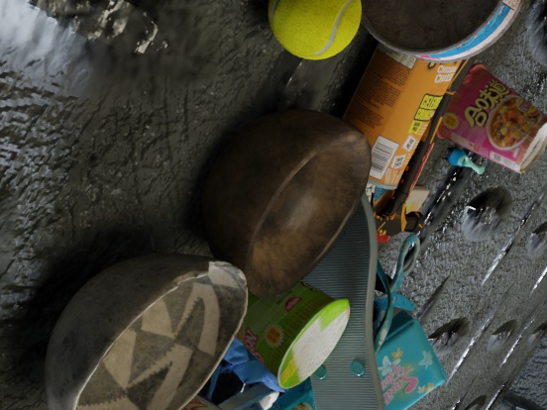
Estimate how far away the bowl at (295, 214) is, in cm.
75.7
